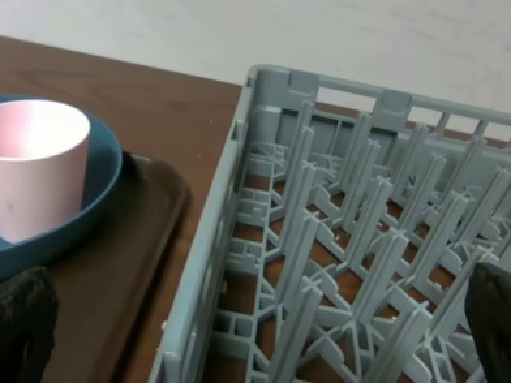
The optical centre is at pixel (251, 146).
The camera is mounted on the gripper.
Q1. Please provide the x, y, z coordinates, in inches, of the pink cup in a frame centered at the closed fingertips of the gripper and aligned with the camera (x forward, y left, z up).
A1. (8.3, 6.5, 1.7)

